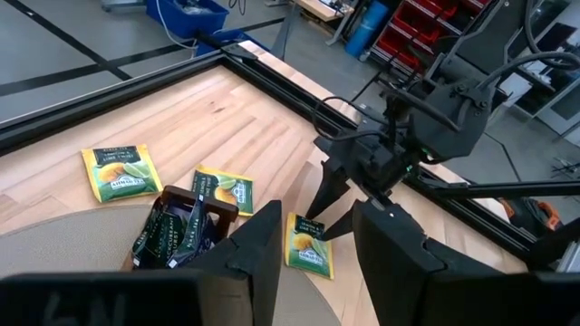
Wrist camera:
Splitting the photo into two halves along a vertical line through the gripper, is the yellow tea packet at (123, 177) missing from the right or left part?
right

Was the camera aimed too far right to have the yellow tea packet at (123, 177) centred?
yes

